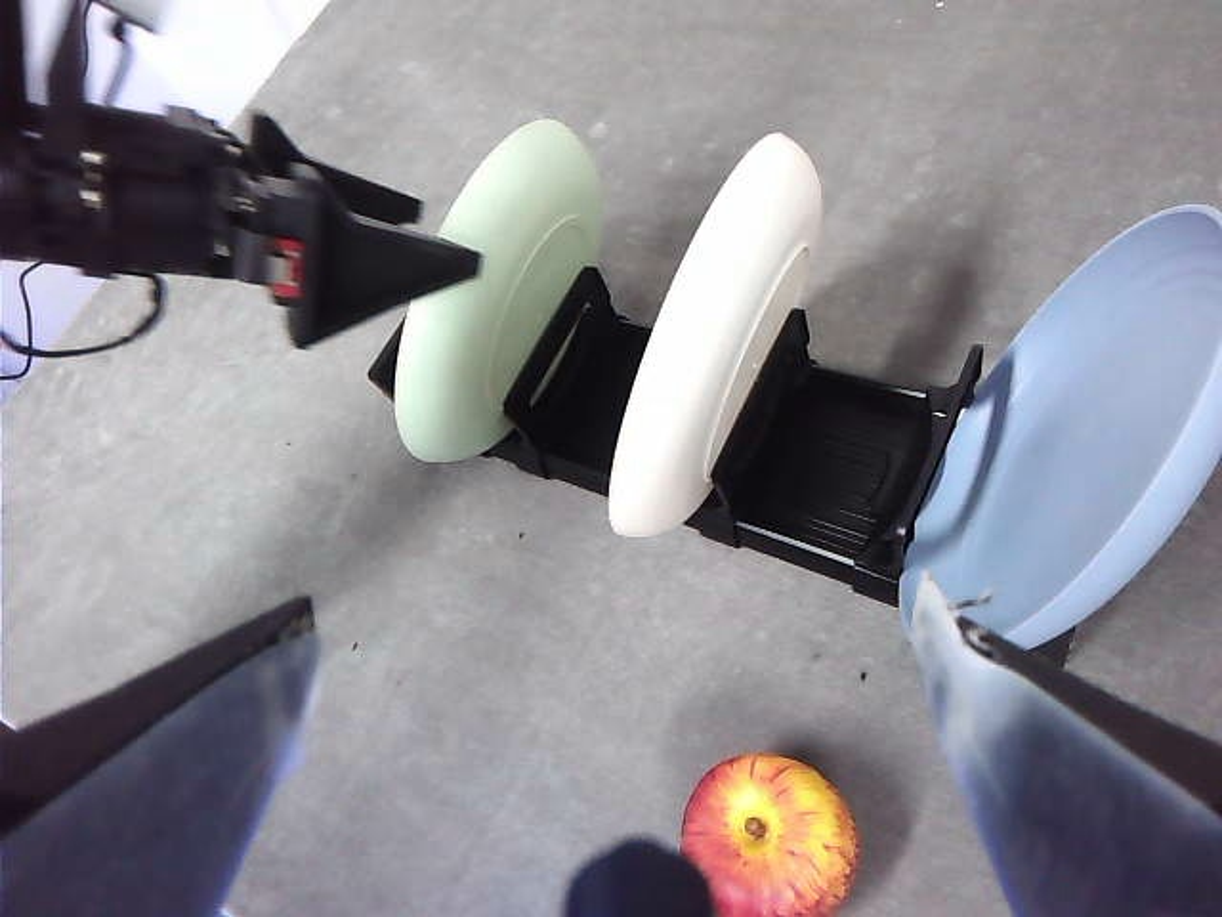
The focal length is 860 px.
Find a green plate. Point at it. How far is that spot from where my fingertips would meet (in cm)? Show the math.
Where the fingertips would meet: pixel (625, 621), depth ≈ 13.4 cm
Green plate: pixel (505, 287), depth ≈ 41.8 cm
Forward = object depth - fingertip depth = 41.8 - 13.4 = 28.4 cm
Right of the fingertips ≈ -5.9 cm
Down from the fingertips ≈ -10.8 cm
Distance = √(forward² + right² + down²) = √(28.4² + (-5.9)² + (-10.8)²) = 31.0 cm
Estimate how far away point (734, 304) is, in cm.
33.3
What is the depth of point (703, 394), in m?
0.34
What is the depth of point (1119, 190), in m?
0.50
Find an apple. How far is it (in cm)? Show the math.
Pixel: (772, 835)
Edge pixels: (682, 834), (856, 834)
Size in the image = 856 - 682 = 174 px
Real size ≈ 7.0 cm
Distance from the camera = focal length · real size / size in the image = 860 · 7.0 / 174 = 34.6 cm
